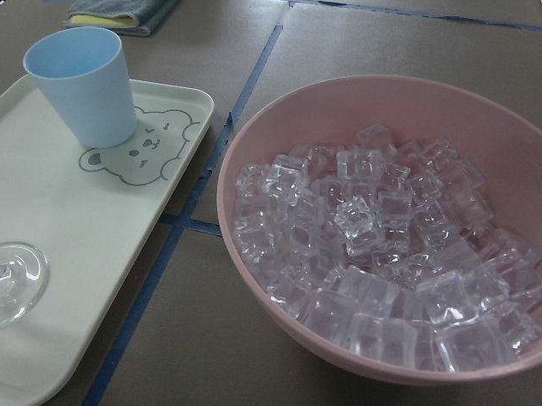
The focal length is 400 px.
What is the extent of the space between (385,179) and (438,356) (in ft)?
0.424

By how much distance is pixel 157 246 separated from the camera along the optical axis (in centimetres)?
30.4

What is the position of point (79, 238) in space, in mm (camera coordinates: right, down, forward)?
(-148, 28, 308)

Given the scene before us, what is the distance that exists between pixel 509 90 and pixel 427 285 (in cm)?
31.6

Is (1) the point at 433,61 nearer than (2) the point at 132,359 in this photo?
No

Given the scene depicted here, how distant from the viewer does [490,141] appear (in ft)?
0.870

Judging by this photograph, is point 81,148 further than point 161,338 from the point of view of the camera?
Yes

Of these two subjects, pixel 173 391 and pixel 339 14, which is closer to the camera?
pixel 173 391

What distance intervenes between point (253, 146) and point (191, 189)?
10.8 centimetres

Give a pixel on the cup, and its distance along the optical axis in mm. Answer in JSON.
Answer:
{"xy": [81, 88], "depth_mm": 314}

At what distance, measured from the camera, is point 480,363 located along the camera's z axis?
173 mm

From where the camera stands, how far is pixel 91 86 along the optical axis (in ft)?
1.037

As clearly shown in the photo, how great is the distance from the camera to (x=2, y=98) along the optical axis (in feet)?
1.340

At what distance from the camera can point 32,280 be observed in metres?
0.284

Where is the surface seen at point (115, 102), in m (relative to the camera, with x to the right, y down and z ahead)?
(-0.133, -0.086, 0.342)

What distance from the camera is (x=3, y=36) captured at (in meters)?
0.507

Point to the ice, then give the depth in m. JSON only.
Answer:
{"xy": [380, 246], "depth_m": 0.250}

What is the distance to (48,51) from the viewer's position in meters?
0.338

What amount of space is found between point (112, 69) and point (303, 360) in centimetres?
26.3
